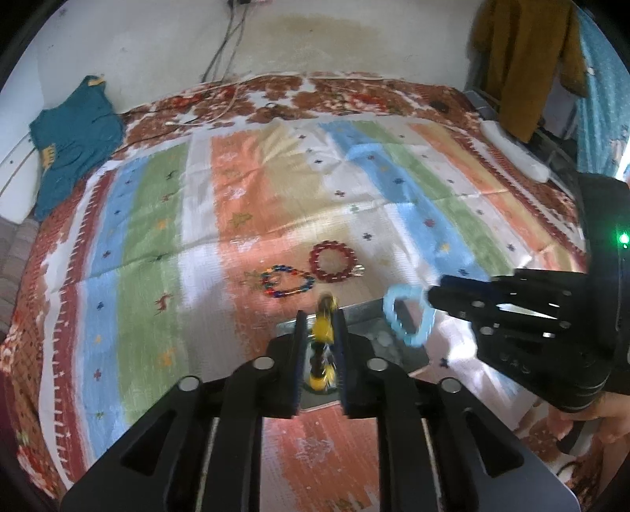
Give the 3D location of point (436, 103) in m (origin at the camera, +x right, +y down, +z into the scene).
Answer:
(0.535, -0.715, 0.841)

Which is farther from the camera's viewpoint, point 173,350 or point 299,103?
point 299,103

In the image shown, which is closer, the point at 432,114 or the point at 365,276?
the point at 365,276

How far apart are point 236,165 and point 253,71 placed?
23.66 inches

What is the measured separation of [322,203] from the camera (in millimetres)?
418

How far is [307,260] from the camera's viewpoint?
0.355 meters

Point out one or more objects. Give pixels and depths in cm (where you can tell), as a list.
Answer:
- multicoloured bracelet [288,280]
- teal garment [71,137]
- striped cloth [275,189]: 43.7 cm
- red bead bracelet [333,261]
- yellow-and-brown bead bracelet [321,329]
- brown garment [523,63]

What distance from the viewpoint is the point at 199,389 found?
2.40 inches

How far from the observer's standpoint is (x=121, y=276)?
0.291 meters

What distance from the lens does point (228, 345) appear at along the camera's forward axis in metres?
0.259

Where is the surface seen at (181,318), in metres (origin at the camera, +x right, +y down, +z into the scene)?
(-0.179, 0.077, 0.271)

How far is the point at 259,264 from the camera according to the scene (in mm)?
342

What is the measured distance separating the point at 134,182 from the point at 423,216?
0.651 m

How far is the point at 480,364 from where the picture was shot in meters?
0.254

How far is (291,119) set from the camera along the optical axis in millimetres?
638

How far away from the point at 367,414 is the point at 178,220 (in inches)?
16.50

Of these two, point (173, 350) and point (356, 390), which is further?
point (173, 350)

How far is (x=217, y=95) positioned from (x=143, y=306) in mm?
792
